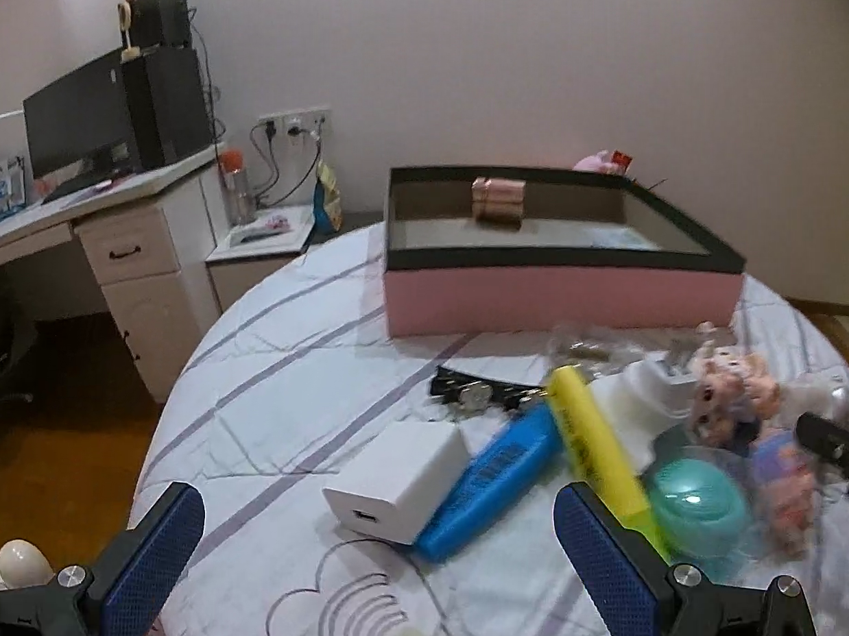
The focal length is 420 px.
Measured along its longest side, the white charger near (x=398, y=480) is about 57 mm.
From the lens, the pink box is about 230 mm away.
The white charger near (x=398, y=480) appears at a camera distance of 146 mm.
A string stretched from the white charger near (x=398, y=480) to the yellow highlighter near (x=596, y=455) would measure 80 mm.
